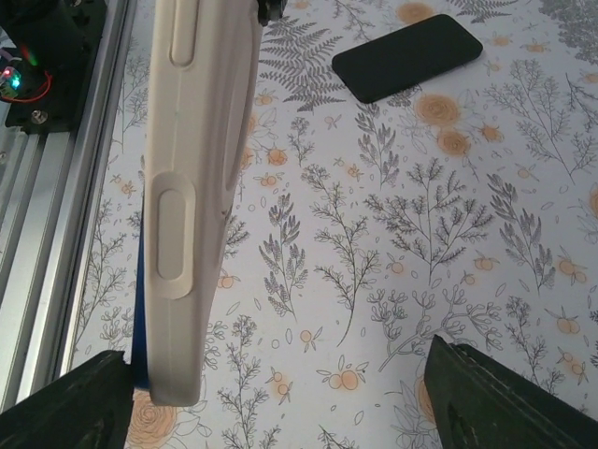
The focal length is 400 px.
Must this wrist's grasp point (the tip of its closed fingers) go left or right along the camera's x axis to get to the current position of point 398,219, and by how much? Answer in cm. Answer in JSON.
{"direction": "right", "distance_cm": 8.5}

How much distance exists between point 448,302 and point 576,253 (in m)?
0.11

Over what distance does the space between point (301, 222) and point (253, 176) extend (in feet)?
0.21

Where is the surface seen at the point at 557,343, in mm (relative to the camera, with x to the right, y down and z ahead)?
(183, 85, 291)

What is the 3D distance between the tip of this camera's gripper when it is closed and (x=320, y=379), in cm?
19.9

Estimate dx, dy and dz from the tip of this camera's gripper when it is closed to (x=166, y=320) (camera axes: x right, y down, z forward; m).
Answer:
(-0.024, -0.015, -0.015)

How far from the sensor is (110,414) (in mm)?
82

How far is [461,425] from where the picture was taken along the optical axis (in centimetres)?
8.9

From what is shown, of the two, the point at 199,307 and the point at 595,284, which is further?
the point at 595,284

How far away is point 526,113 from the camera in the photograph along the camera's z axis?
1.287 ft

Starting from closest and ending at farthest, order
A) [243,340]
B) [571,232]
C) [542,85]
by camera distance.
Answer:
[243,340] → [571,232] → [542,85]

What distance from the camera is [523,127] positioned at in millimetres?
384

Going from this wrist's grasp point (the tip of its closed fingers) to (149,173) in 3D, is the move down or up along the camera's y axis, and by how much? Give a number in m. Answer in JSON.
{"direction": "up", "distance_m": 0.044}

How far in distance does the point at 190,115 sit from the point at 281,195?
11.11 inches

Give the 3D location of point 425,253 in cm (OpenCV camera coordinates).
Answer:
(10.0, 2.3, 32.4)

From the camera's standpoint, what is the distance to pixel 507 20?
45.7 cm

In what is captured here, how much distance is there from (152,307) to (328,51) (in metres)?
0.41

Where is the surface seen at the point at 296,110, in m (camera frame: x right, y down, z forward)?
(-0.003, -0.111, 0.396)

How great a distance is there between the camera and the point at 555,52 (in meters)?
0.43

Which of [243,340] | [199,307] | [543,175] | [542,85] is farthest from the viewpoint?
[542,85]

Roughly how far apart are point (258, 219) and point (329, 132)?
113 millimetres

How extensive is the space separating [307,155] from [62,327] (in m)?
0.25

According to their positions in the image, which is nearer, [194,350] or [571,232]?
[194,350]

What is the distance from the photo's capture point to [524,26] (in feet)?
1.48

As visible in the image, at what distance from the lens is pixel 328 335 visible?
0.965 ft

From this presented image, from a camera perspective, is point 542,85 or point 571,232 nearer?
point 571,232

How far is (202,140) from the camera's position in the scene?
0.228 ft
